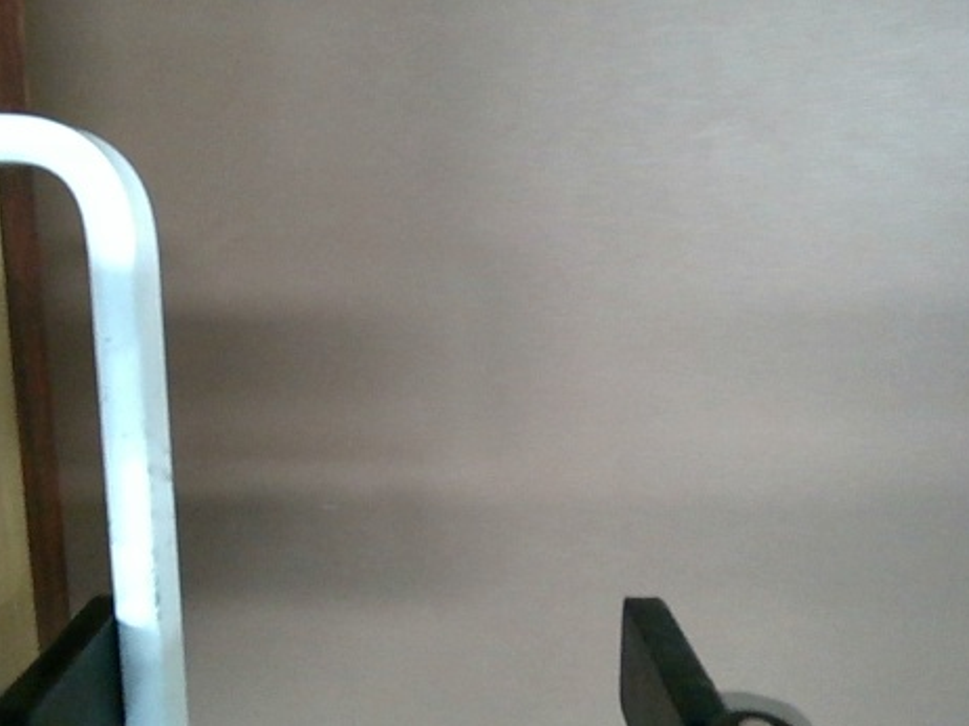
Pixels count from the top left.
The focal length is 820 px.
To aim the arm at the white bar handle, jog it 4.3 centimeters left and 9.2 centimeters up.
